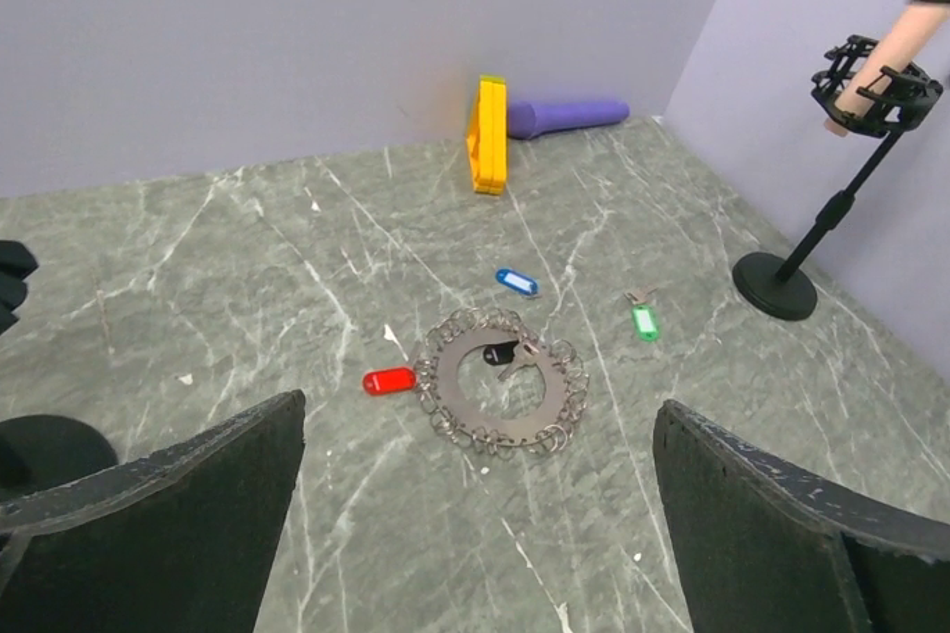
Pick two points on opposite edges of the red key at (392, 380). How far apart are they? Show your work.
Real size: about 4.6 cm
Endpoints: (363, 385), (415, 377)
Apparent size = sqrt((415 - 363)^2 + (385 - 377)^2) = 53 px
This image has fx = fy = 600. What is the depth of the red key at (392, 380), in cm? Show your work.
Distance = focal length * real size / apparent size = 600 * 4.6 / 53 = 52.1 cm
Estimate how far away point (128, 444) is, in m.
0.449
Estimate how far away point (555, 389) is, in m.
0.578
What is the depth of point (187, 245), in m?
0.588
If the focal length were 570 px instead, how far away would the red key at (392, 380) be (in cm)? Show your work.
Distance = focal length * real size / apparent size = 570 * 4.6 / 53 = 49.5 cm
